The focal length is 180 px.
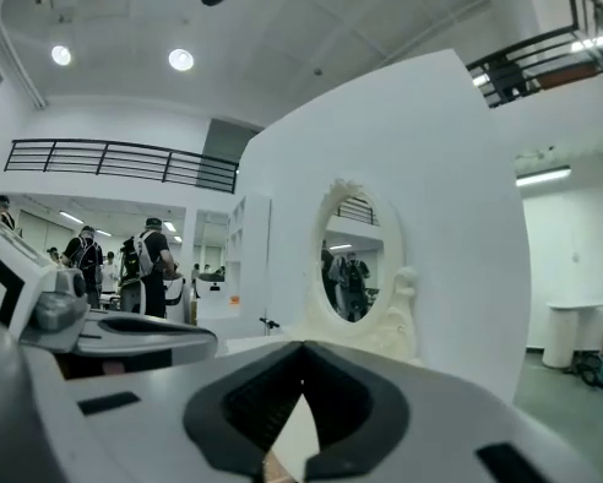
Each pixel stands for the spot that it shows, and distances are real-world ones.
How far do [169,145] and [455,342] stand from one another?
16.927 ft

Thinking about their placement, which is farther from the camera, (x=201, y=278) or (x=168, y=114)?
(x=168, y=114)

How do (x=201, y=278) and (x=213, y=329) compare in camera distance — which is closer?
(x=213, y=329)

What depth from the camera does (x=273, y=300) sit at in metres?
1.515

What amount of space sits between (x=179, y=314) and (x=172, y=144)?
3.609m

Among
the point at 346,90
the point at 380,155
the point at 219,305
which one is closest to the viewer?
the point at 380,155

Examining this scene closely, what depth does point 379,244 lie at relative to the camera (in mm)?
682

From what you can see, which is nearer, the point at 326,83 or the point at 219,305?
the point at 219,305

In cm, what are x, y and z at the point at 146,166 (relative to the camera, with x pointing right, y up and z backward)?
(-330.7, 163.3, -314.7)

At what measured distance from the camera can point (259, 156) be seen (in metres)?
2.446

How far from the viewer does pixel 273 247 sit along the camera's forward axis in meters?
1.622

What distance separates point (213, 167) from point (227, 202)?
88.2 cm

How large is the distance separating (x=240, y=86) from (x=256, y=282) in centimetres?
464.9

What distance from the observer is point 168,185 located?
10.739ft

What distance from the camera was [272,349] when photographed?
0.093 m

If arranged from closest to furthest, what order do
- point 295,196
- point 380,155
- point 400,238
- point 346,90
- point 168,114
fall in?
1. point 400,238
2. point 380,155
3. point 346,90
4. point 295,196
5. point 168,114

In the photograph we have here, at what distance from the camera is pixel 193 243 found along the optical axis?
3.406 m

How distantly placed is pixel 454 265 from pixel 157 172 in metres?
4.719

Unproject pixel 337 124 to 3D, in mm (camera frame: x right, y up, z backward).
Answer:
(209, 692, -979)

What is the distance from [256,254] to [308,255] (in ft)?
2.603

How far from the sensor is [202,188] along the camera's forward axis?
360.9 cm

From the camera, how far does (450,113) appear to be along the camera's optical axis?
0.448m

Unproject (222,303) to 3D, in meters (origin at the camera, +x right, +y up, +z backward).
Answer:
(-0.949, -0.736, -2.050)
